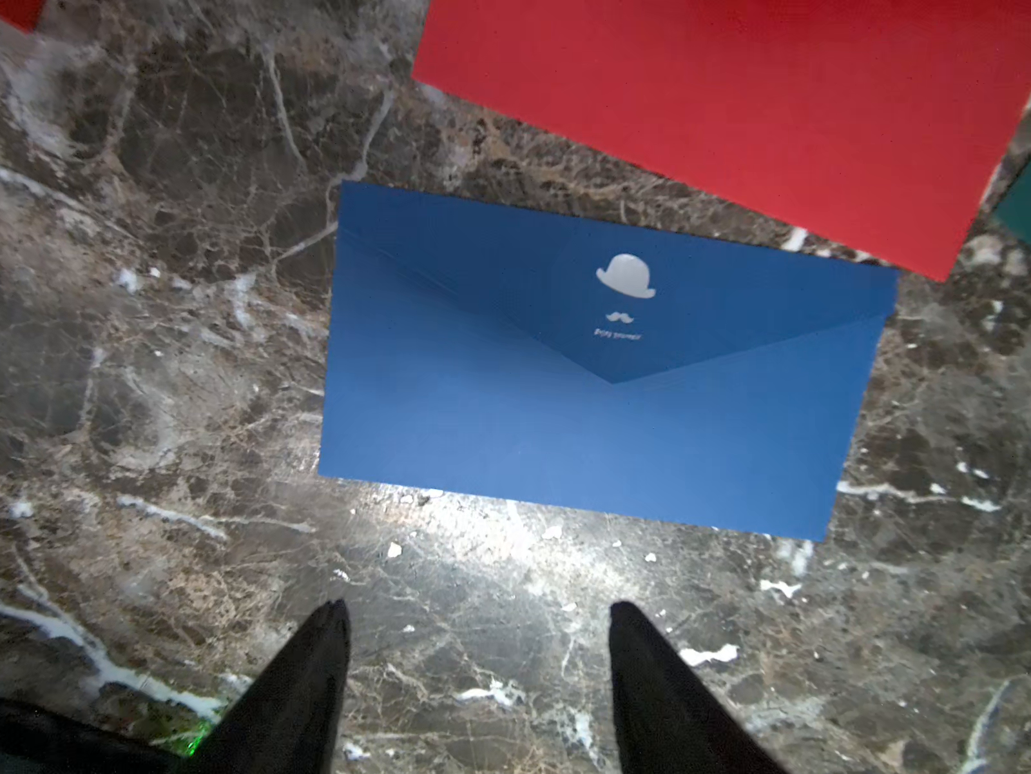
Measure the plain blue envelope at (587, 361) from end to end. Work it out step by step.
Physical size ≈ 22.0 cm
Edges: (330, 328), (861, 398)
Size in the image = √((861 - 330)² + (398 - 328)²) = 536 px
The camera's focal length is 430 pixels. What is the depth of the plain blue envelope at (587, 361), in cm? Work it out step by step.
Depth = focal length × physical size / size in the image = 430 × 22.0 / 536 = 17.6 cm
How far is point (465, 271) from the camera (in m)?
0.168
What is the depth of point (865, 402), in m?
0.181
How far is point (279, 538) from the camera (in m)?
0.188
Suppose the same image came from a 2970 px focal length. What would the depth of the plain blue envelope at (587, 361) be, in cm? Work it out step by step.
Depth = focal length × physical size / size in the image = 2970 × 22.0 / 536 = 121.9 cm
